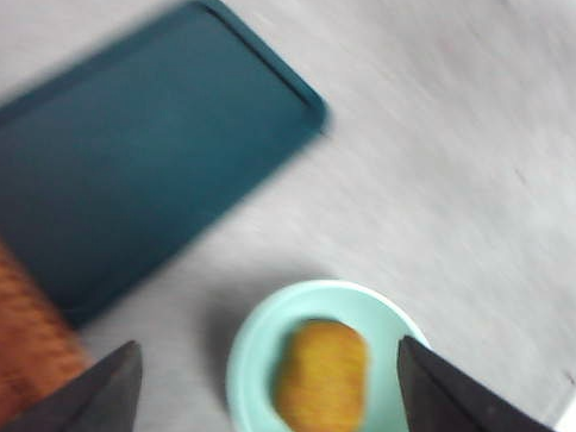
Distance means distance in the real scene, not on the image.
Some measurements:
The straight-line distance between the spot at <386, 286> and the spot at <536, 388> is 12.4 cm.
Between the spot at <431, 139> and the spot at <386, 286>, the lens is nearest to the spot at <386, 286>.
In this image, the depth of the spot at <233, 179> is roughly 39.3 cm.
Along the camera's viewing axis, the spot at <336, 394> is 30.9 cm out.
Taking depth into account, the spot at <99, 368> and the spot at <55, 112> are 32.5 cm apart.
